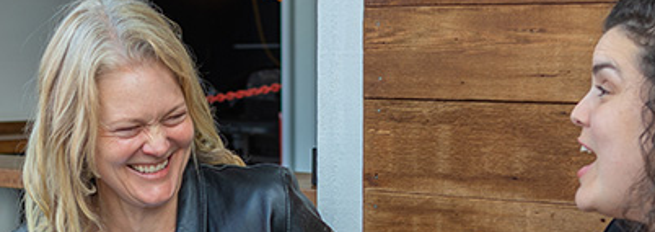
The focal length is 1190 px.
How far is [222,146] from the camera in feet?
6.36

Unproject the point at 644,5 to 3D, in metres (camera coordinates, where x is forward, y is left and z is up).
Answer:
(1.46, -0.37, 0.13)

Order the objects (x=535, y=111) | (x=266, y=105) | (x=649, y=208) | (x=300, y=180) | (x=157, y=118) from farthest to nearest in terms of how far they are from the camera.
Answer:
(x=266, y=105) > (x=300, y=180) > (x=535, y=111) > (x=157, y=118) > (x=649, y=208)

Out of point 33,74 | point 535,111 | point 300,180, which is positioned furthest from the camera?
point 33,74

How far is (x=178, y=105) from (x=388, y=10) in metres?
0.64

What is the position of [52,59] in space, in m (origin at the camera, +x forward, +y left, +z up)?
(1.77, 0.42, 0.09)

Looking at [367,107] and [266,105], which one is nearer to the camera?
[367,107]

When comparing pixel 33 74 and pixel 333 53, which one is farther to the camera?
pixel 33 74

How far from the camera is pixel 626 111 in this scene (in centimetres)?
142

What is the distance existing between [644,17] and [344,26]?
3.08ft

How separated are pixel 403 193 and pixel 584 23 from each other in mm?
461

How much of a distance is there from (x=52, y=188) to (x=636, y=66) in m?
0.88

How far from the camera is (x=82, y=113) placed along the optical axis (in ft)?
5.63

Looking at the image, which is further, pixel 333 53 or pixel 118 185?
pixel 333 53

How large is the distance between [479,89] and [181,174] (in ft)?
2.10

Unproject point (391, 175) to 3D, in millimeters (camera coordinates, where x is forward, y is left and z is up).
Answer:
(2290, -121, -113)

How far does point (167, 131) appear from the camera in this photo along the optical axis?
68.4 inches

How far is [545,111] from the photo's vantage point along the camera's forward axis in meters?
2.14

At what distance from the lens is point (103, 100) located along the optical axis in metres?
1.72

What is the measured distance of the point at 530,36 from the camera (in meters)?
2.14

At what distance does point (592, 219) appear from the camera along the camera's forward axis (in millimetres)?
2112

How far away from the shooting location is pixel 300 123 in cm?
346

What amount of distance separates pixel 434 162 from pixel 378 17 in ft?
0.96
